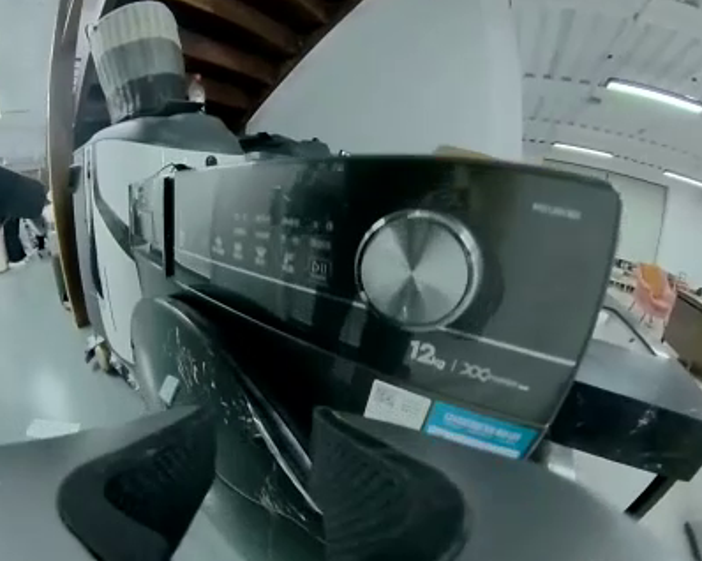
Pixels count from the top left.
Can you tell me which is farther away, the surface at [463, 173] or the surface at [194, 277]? The surface at [194, 277], by depth.
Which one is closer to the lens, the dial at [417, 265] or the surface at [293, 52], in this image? The dial at [417, 265] is nearer.
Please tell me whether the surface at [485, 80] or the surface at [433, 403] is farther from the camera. Looks like the surface at [485, 80].
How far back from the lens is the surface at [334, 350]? 191 millimeters from the camera.
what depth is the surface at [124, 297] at Close to 632 millimeters.
